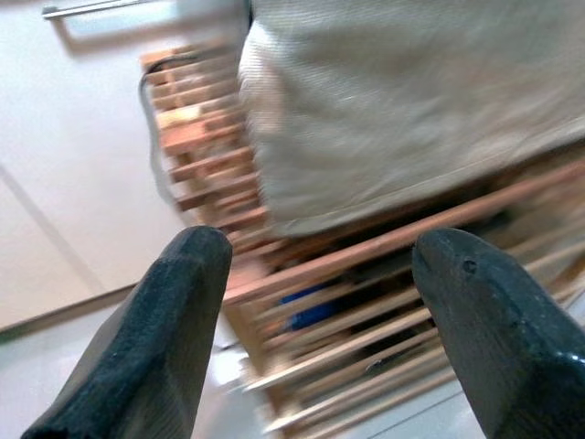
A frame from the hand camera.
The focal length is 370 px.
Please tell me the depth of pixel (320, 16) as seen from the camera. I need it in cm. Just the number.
18.2
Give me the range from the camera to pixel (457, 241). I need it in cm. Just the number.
8.2
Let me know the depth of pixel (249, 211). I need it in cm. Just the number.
34.0
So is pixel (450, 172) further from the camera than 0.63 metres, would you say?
no
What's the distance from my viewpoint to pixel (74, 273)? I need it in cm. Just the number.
85.2
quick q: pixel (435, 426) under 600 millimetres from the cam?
no
